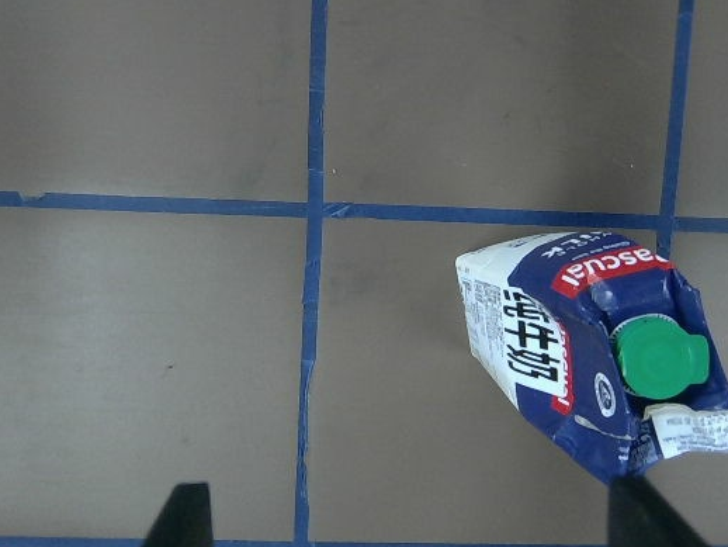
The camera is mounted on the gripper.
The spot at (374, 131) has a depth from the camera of 42.2 centimeters.
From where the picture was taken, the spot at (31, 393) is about 43.8 centimeters away.
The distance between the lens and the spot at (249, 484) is 45.6 centimeters.
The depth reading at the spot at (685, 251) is 44.5 centimeters.
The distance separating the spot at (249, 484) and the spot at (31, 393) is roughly 15.9 centimeters.
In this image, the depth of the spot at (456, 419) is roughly 45.6 centimeters.
